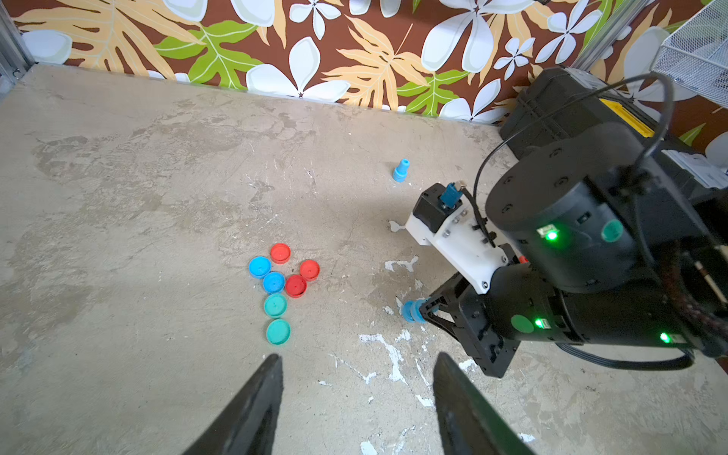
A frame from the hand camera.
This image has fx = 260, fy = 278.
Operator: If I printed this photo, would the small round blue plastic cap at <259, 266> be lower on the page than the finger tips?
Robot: No.
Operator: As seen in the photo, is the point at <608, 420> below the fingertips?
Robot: Yes.
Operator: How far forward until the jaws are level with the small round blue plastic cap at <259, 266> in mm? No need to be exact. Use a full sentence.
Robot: The fingertips would draw even with the small round blue plastic cap at <259, 266> after a forward move of 202 mm.
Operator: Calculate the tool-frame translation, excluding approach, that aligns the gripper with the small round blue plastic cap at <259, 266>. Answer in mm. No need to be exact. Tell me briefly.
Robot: It's 128 mm to the left and 102 mm down.
